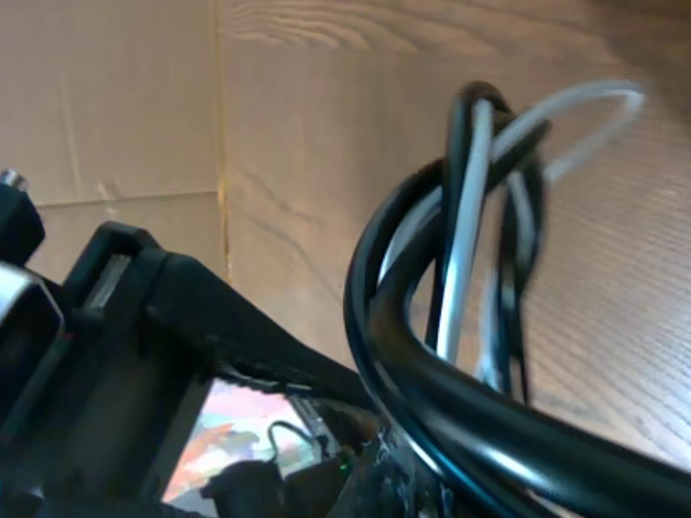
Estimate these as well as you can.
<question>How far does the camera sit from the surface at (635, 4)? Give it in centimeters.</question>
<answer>Roughly 22.7 cm.</answer>
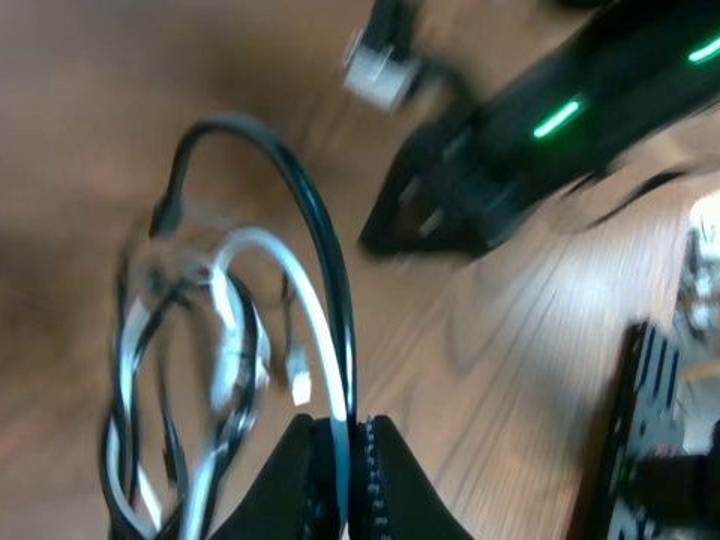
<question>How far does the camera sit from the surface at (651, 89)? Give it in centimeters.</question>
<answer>Roughly 18.7 cm.</answer>
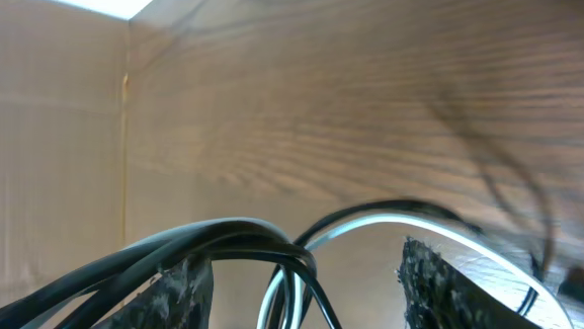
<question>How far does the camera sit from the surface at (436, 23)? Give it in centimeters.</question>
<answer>Roughly 24.3 cm.</answer>
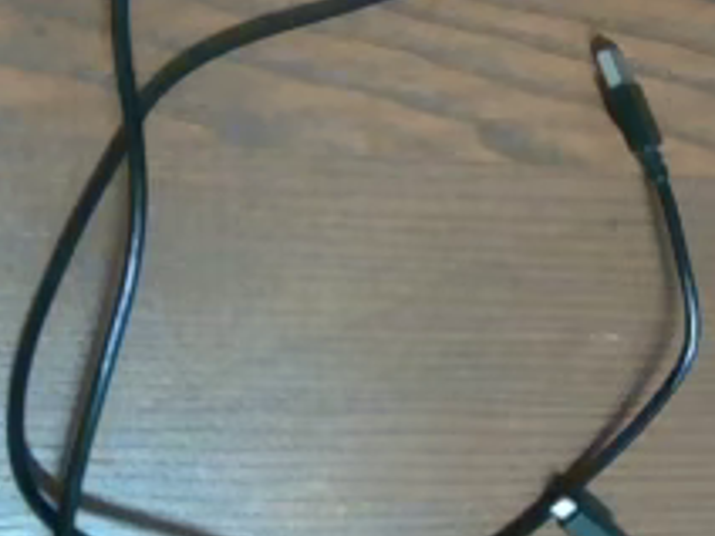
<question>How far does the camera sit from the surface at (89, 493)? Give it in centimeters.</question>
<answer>Roughly 30.5 cm.</answer>
